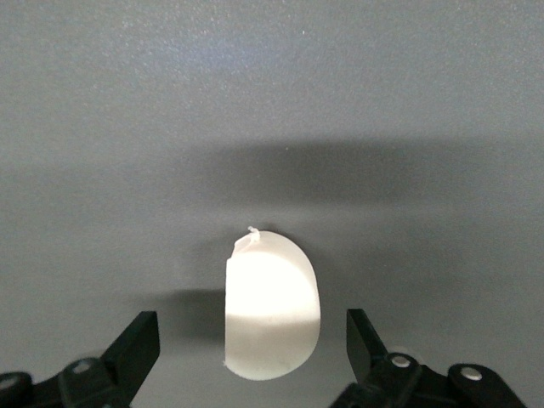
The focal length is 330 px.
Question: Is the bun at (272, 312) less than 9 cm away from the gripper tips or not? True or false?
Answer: true

